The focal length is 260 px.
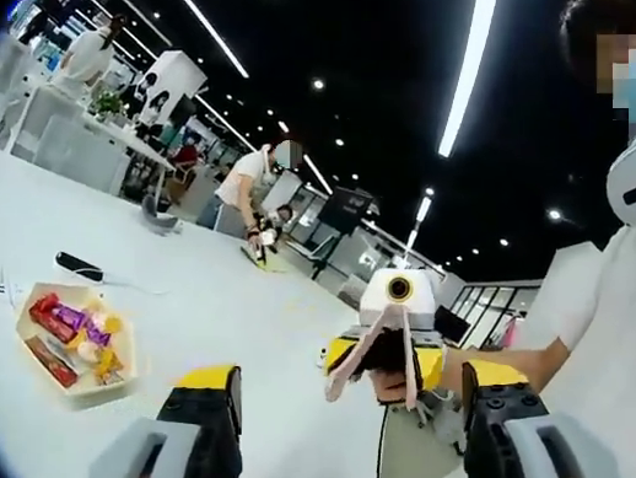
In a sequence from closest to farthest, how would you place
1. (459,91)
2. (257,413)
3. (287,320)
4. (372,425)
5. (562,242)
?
(257,413) → (372,425) → (287,320) → (459,91) → (562,242)

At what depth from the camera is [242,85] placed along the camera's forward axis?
176.70 inches

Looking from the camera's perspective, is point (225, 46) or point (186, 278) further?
point (225, 46)

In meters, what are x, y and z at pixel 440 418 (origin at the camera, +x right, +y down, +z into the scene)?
(1.270, 1.958, 2.099)

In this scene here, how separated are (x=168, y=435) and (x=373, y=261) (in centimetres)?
616.6

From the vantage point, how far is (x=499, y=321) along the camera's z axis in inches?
160.54

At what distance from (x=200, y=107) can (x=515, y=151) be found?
571.2 cm

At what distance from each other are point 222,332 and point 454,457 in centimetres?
263.8

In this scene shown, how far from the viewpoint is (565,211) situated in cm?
212.2

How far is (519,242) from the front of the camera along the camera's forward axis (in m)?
3.42

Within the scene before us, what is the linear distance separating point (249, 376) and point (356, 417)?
0.28m

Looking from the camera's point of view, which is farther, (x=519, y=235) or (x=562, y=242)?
(x=519, y=235)

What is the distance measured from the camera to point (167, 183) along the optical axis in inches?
149.28

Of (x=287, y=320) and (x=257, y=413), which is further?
(x=287, y=320)

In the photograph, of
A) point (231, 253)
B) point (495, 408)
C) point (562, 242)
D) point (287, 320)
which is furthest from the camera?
point (562, 242)

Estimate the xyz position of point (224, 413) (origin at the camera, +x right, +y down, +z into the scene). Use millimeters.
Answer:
(-33, 56, 67)

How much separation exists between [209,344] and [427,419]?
9.338 feet

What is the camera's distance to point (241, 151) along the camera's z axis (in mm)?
5215

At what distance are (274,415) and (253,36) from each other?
4.24m

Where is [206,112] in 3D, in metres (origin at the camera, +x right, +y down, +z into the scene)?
(-2.489, -2.735, 4.839)

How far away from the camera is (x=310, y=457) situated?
1.055 ft

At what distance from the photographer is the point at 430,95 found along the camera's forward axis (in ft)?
7.74

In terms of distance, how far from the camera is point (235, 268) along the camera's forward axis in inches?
42.35
